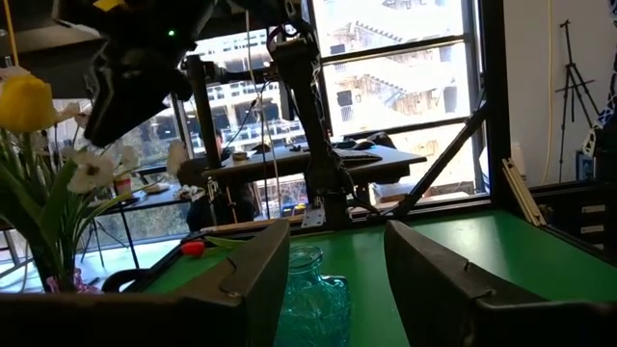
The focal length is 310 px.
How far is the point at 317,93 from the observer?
629 mm

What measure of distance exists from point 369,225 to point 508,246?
0.272 meters

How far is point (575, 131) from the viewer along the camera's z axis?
310.2 centimetres

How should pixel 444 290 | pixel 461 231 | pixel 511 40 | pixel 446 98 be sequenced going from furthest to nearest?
pixel 446 98 → pixel 511 40 → pixel 461 231 → pixel 444 290

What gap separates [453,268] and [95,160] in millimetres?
337

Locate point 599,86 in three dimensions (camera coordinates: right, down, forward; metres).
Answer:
(2.810, -0.884, 3.019)

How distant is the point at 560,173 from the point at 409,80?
1.832 meters

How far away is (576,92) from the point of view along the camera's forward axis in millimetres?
3031

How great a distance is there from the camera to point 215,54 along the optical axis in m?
3.311

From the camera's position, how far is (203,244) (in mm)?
699

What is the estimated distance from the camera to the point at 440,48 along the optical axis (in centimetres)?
337.5

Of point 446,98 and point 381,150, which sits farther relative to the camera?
point 446,98

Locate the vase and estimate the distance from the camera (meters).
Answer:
[310, 295], 0.280 meters

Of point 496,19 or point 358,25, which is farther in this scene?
point 358,25

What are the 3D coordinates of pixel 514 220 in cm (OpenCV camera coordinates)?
(40.1, 8.6, 61.1)

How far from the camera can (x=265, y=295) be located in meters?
0.069

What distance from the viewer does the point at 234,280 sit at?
0.061 metres

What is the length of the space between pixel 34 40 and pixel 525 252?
4250 mm
